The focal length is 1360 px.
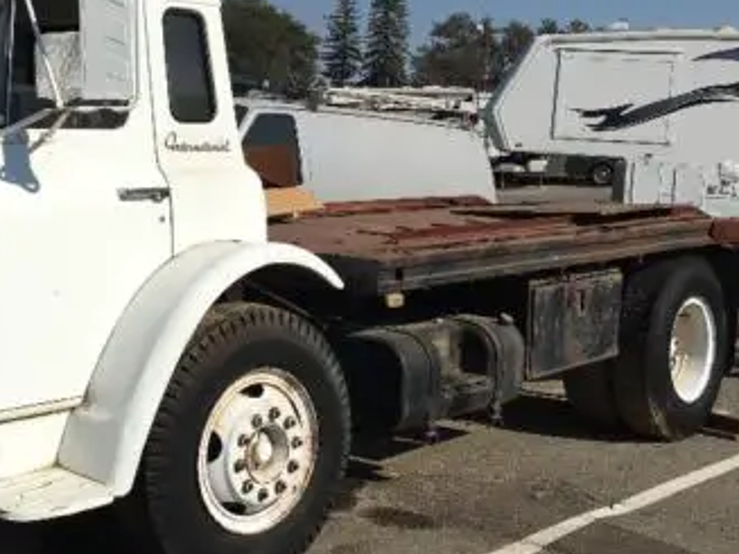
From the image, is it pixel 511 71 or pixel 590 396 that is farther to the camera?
pixel 511 71

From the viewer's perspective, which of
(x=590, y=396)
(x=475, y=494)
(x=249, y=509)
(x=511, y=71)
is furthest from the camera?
(x=511, y=71)

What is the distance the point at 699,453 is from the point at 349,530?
2.73 m

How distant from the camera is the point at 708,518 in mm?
6634

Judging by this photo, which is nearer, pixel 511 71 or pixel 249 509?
pixel 249 509

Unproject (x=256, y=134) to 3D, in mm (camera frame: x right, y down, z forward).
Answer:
(-998, -1259, 12009)

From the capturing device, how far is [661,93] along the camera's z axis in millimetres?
20260

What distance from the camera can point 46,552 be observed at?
5.54m

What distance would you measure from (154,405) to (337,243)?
1.65 meters

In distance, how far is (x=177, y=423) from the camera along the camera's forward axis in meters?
4.89

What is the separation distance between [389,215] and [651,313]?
5.26ft

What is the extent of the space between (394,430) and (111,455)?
5.91 feet

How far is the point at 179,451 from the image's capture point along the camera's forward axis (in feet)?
16.1

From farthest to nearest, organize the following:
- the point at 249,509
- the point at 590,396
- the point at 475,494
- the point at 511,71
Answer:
the point at 511,71 > the point at 590,396 > the point at 475,494 > the point at 249,509

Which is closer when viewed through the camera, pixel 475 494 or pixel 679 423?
pixel 475 494

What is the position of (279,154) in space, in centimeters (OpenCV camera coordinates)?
(-52, -70, 776)

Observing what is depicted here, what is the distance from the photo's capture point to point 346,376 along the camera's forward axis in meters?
6.18

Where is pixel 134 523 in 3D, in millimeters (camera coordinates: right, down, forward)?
(-865, 908, 4988)

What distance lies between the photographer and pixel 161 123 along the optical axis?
203 inches

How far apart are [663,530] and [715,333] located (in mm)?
2523

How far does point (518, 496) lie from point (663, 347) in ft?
5.42

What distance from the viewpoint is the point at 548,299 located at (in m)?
7.19

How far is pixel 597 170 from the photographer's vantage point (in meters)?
27.4
